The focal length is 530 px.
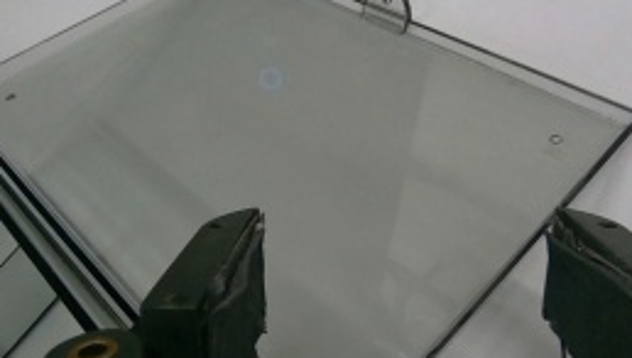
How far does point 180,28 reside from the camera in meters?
0.228

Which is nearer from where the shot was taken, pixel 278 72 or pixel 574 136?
pixel 574 136

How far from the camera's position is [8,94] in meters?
0.253

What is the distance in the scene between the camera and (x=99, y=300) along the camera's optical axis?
0.105 metres

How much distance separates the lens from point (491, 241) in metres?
0.134

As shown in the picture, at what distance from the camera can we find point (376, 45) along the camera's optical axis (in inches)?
7.19

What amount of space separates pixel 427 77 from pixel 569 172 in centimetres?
5.5

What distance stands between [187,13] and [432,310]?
16.4cm

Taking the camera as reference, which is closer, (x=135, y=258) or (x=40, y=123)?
(x=135, y=258)

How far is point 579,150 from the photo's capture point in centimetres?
13.6

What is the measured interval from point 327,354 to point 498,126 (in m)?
0.079

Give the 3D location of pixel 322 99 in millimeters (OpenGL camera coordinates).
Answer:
(3, 26, -180)

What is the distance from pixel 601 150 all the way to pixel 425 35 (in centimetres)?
7.0

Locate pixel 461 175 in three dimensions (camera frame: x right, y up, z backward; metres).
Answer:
(0.041, 0.001, -0.146)

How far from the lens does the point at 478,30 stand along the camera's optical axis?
0.169 metres

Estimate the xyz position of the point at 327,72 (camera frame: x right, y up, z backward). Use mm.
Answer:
(4, 36, -185)

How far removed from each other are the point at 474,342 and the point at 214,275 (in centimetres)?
7.4

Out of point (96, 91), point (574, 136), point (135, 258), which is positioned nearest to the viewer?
point (574, 136)

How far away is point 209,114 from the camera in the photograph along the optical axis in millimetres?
197

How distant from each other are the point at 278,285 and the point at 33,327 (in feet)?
0.290

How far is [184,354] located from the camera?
0.229 ft

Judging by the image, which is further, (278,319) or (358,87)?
(358,87)

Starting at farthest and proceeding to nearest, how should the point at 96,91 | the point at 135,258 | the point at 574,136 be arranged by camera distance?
the point at 96,91 > the point at 135,258 > the point at 574,136
